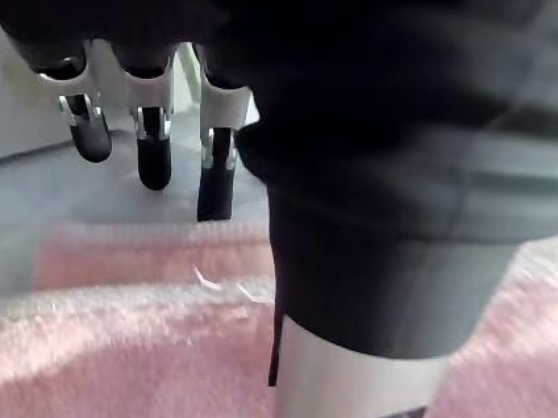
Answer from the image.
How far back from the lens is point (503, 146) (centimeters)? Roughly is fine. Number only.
5
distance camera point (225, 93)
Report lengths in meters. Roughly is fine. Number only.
0.13
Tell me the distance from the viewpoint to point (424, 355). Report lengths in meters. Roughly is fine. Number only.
0.06
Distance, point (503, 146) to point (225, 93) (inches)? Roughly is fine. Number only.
4
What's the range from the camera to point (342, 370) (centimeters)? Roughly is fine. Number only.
6
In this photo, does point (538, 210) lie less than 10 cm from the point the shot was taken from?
yep
